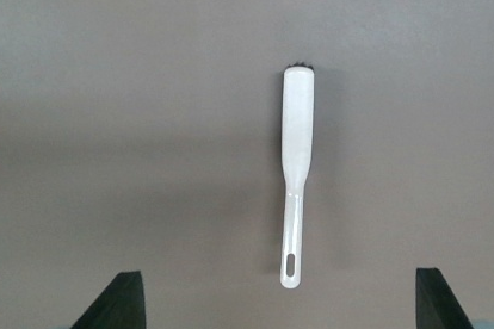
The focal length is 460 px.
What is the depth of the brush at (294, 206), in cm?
60.9
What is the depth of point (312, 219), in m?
0.65
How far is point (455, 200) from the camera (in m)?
0.65
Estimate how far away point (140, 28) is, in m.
0.62
